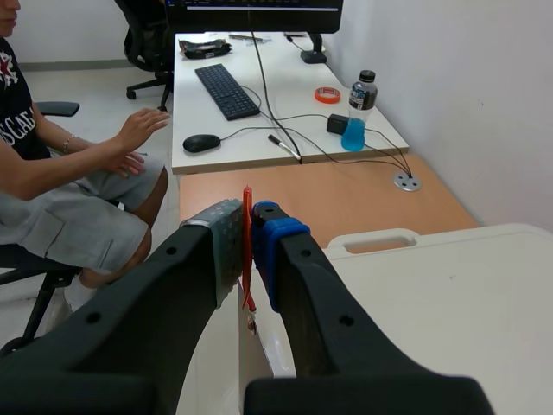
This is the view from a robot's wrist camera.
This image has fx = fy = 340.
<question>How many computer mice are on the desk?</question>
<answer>There is one computer mouse on the desk.</answer>
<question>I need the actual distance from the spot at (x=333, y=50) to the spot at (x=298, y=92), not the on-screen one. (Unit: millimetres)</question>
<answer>422</answer>
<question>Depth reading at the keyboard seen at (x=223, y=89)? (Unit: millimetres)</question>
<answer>1191</answer>
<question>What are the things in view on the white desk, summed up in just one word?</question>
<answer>Workstation</answer>
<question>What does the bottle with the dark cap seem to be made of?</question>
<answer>It seems to be made of clear plastic.</answer>
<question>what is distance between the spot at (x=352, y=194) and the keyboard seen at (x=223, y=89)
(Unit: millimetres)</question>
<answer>635</answer>
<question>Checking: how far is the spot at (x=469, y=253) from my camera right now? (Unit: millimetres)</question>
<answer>455</answer>
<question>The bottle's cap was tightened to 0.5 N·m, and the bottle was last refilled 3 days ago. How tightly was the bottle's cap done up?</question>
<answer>To 0.5 N·m</answer>
